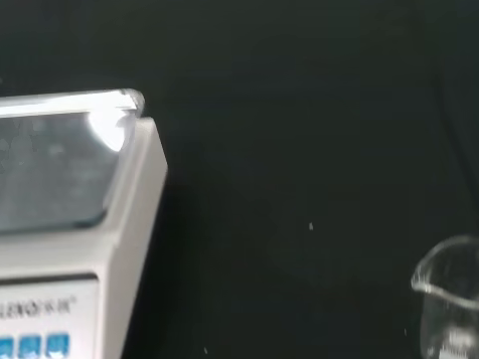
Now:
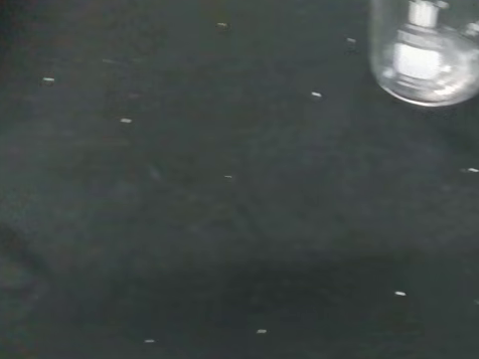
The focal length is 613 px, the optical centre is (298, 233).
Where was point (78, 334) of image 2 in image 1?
out of view
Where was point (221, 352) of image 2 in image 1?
out of view
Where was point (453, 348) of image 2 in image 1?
out of view
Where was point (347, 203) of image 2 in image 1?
out of view
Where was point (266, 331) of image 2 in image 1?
out of view
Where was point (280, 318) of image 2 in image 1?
out of view
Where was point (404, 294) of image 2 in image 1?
out of view
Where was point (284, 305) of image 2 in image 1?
out of view
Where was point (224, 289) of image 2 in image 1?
out of view
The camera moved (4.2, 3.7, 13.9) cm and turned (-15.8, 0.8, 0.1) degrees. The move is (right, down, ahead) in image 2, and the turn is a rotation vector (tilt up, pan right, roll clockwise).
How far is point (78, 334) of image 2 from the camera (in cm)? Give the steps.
Same point in image 1: out of view, so can't triangulate
Depth ≈ 20.0 cm
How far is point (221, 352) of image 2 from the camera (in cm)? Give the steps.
Same point in image 1: out of view, so can't triangulate
Depth ≈ 19.4 cm
